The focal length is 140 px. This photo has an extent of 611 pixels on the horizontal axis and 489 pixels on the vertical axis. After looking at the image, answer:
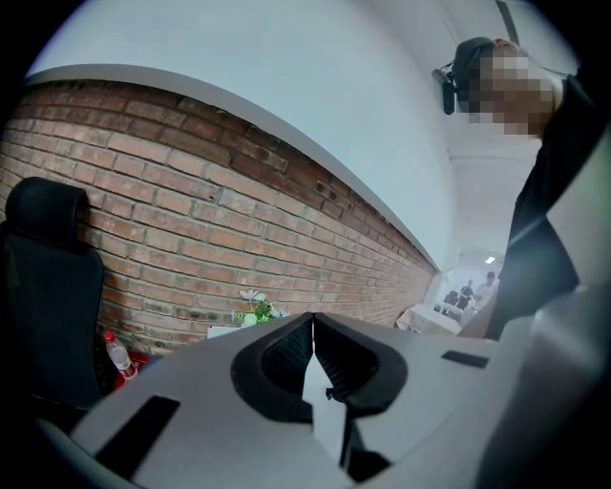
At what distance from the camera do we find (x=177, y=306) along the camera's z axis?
373 millimetres

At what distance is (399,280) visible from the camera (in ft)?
4.057

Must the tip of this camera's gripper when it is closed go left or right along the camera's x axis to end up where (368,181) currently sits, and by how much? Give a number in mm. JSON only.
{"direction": "right", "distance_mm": 230}

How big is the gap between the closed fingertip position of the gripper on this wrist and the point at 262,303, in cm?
43.1

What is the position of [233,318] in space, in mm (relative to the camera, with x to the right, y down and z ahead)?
(-233, 237, 400)

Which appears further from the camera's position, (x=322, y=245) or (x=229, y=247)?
(x=322, y=245)

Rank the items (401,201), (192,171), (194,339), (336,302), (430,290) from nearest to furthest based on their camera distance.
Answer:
(192,171), (194,339), (401,201), (336,302), (430,290)

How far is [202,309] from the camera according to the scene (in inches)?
16.66

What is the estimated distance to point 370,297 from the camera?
3.247 ft

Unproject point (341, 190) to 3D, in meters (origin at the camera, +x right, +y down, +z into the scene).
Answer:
(0.157, -0.244, 0.621)

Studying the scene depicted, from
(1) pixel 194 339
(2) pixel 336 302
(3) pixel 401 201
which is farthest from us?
(2) pixel 336 302

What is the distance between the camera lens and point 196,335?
42.0 centimetres

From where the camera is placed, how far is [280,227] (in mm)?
515

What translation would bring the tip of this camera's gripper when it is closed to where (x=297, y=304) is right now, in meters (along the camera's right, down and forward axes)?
(-0.051, 0.224, 0.526)

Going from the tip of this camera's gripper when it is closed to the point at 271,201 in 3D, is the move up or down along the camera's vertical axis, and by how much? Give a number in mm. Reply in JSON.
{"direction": "up", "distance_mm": 202}

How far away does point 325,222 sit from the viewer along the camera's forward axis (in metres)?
0.614

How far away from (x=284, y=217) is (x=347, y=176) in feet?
0.904

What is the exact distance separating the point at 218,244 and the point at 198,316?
28.3 centimetres

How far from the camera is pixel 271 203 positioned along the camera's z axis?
0.479m

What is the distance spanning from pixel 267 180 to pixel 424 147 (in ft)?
3.736

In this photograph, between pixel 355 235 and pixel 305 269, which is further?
pixel 355 235

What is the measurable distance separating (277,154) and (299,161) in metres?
0.087

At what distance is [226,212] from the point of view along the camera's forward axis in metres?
0.411

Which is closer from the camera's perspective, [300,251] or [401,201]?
[300,251]

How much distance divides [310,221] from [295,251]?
0.138 m

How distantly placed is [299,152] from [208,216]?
384 millimetres

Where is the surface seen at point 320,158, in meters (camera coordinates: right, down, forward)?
(0.045, -0.287, 0.436)
